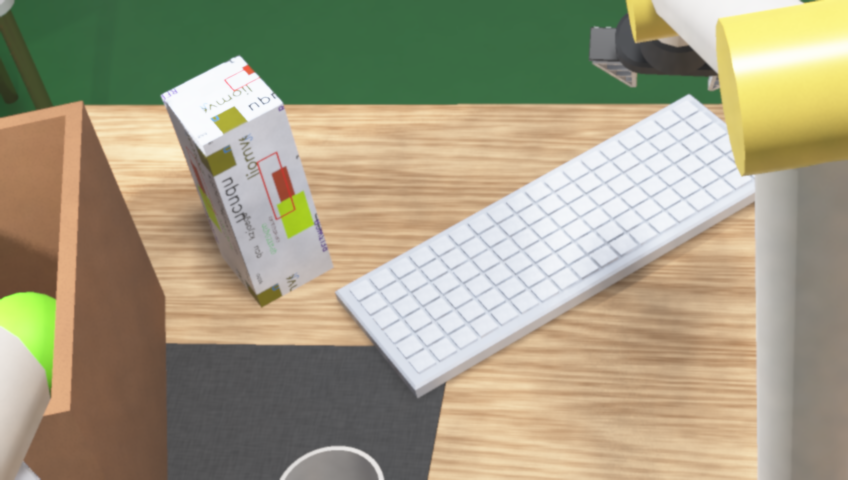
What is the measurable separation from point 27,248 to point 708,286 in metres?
0.540

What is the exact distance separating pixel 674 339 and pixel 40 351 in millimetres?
473

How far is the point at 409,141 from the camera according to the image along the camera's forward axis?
4.854 feet

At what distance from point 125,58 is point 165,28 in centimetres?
10.2

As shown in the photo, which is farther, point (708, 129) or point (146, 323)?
point (708, 129)

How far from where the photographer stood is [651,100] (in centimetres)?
278.6

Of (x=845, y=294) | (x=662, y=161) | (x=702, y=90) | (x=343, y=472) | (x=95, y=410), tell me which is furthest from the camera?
(x=702, y=90)

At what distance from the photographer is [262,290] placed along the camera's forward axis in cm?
135.7

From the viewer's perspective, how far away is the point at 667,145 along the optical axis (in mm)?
1391

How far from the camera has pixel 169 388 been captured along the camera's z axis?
1321 mm

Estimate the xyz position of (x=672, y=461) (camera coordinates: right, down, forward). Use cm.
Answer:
(17.9, 15.9, 119.3)

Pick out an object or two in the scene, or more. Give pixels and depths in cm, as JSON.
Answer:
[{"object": "box", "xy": [249, 179], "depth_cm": 128.1}]

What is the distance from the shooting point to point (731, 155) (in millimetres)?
1370

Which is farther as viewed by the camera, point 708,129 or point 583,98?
point 583,98

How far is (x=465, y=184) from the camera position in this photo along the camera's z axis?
4.688 feet

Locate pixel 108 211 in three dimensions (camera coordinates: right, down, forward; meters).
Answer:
(-0.237, -0.021, 1.248)

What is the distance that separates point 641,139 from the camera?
140.1 cm

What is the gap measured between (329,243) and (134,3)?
6.387 ft
